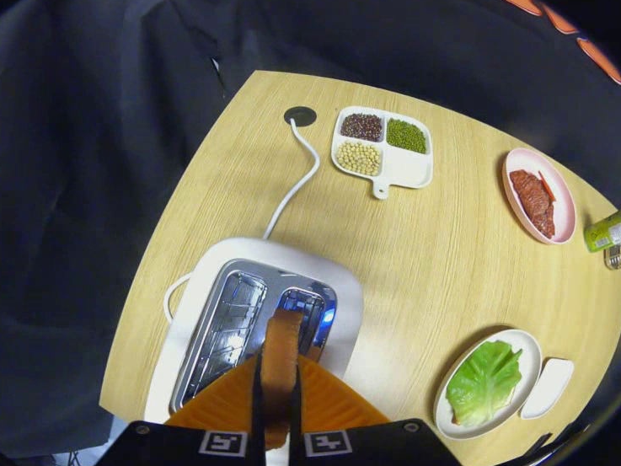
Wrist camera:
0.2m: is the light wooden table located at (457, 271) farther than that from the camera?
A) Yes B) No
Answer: A
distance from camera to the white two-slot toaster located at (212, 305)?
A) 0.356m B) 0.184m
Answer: B
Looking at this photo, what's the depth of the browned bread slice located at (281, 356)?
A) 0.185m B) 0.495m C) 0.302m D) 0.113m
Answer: D
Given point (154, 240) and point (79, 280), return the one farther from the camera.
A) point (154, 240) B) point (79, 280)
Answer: B
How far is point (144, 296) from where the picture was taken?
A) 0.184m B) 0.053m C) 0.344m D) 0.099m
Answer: C
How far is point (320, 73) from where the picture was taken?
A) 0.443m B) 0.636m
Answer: B
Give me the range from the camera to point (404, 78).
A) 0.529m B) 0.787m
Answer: A
